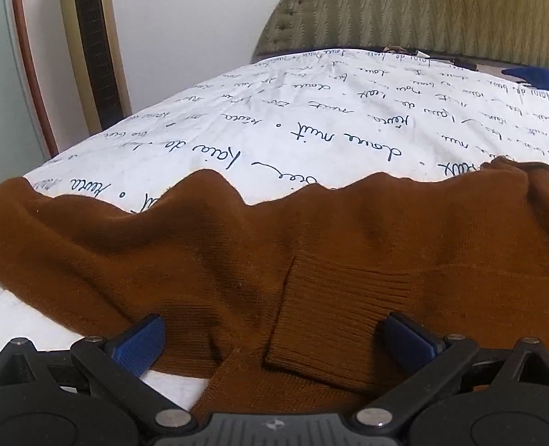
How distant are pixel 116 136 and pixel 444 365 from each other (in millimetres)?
389

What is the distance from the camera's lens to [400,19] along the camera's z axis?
97.8 centimetres

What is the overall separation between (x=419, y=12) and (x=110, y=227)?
1.248 meters

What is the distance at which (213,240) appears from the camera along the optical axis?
0.169 m

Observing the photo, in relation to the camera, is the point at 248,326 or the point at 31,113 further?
the point at 31,113

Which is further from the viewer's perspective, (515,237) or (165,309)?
(515,237)

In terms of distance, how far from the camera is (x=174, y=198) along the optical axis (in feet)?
0.617

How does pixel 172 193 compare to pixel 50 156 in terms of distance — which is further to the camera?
pixel 50 156

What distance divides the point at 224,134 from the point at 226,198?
0.119m

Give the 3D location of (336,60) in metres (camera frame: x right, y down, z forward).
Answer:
(0.103, -0.271, 0.522)

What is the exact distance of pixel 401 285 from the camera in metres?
0.154

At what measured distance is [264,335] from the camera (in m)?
0.142

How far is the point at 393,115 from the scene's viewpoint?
33.4 centimetres

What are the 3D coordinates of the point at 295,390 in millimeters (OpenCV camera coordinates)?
(8, 65, 123)

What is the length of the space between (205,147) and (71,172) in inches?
4.79

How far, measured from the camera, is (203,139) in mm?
277

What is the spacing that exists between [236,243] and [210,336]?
0.048 m

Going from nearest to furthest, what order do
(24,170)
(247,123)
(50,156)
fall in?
(247,123) → (24,170) → (50,156)

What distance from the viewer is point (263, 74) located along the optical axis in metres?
0.529

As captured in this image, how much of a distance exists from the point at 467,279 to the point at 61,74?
3.956 feet

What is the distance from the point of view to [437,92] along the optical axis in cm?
41.4

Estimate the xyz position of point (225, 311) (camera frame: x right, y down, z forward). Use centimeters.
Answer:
(-2.1, 3.8, 14.6)

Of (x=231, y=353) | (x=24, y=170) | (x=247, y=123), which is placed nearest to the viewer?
(x=231, y=353)
